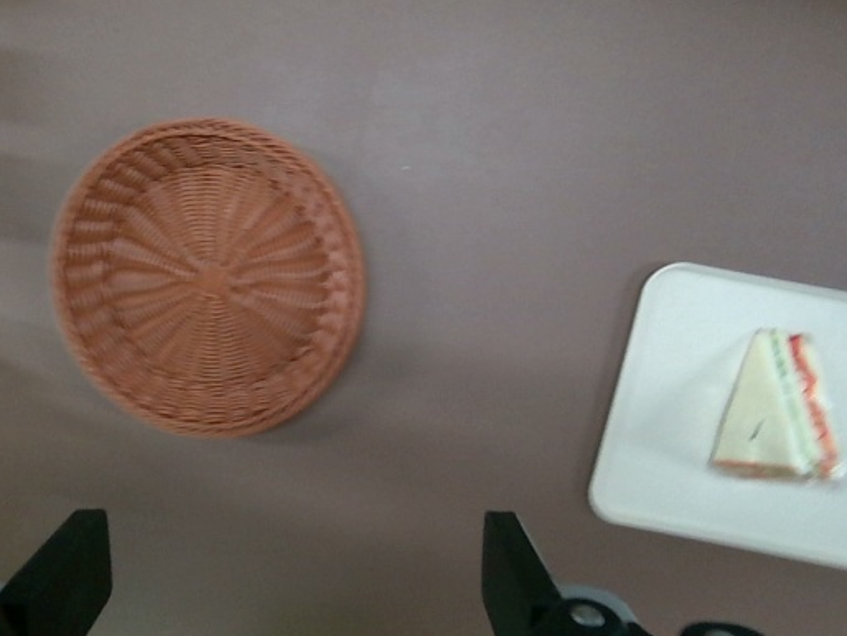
[request] Find the basket. Give the pixel, then the depth in centimetres.
[reply] (208, 274), 62.5 cm
[request] So how far away from us is the tray in this picture (centimetres)? Number only.
[reply] 62.8
[request] Find the sandwich. Give the pixel, then the depth in centimetres.
[reply] (775, 429), 57.9 cm
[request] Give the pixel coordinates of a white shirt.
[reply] No white shirt in this image
